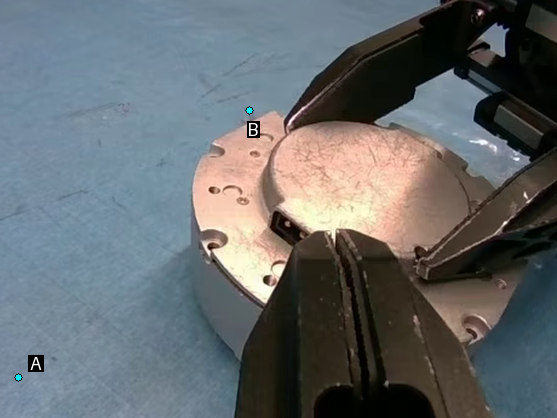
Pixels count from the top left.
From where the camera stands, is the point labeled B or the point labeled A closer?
the point labeled A
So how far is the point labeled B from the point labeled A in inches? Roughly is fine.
approx. 7 in
